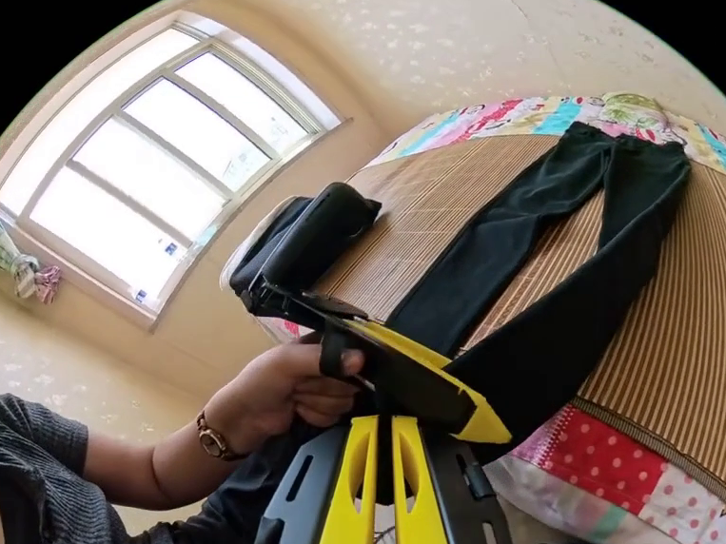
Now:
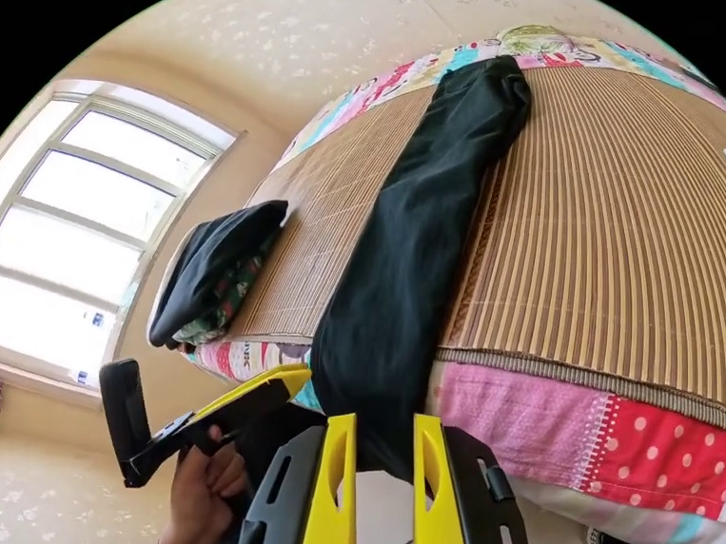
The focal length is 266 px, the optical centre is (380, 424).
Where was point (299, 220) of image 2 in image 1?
[388, 224]
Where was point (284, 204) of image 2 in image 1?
[378, 205]
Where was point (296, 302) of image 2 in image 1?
[373, 293]
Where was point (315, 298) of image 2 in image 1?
[390, 294]
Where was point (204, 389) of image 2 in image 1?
[250, 342]
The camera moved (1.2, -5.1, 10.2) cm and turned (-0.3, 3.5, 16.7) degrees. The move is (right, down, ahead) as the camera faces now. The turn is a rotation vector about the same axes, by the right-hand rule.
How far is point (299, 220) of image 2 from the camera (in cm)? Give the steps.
Same point in image 1: (388, 224)
Lens distortion: too large to triangulate
Depth by eye ≈ 46.1 cm
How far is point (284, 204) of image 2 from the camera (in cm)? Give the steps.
Same point in image 1: (378, 205)
Lens distortion: too large to triangulate
Depth by eye ≈ 47.3 cm
